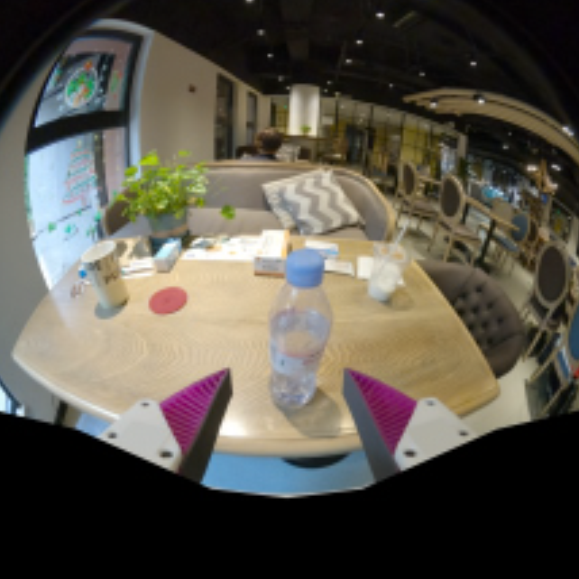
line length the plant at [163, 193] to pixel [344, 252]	21.4 inches
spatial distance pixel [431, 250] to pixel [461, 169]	153.3 inches
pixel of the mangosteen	no mangosteen visible
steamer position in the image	not in the image
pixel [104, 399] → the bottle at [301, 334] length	13.2 inches
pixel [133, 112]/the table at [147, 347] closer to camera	the table at [147, 347]
